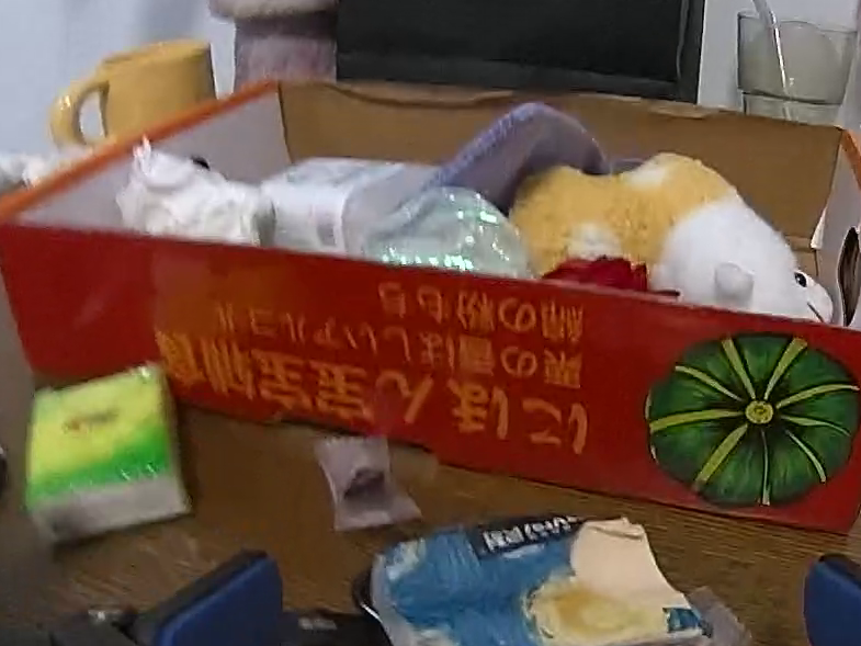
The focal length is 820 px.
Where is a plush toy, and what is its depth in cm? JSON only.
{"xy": [675, 217], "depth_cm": 32.5}
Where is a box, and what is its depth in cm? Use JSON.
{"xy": [577, 386], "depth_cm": 22.9}
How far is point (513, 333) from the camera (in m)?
0.225
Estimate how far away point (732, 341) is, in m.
0.208
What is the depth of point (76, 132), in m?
0.520
